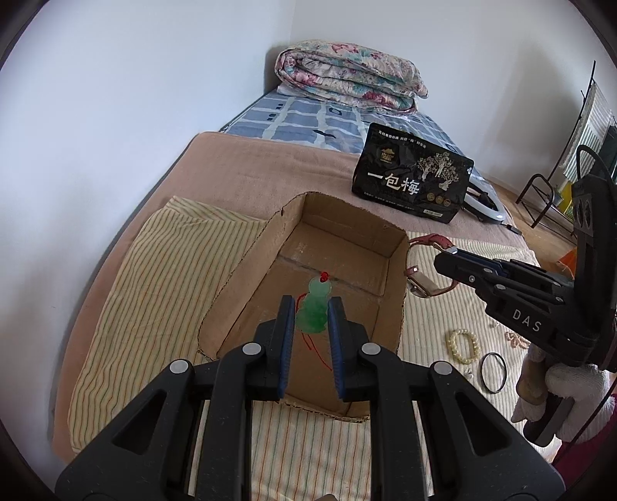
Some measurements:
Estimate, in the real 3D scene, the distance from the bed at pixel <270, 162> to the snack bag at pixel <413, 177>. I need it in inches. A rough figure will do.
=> 12 inches.
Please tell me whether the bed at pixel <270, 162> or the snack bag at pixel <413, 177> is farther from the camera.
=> The bed.
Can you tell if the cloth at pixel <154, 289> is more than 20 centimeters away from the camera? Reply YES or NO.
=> YES.
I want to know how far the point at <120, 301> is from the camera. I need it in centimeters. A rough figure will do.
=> 23 centimeters.
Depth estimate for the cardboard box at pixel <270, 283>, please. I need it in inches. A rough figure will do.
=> 12 inches.
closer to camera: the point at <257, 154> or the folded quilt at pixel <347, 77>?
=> The point at <257, 154>.
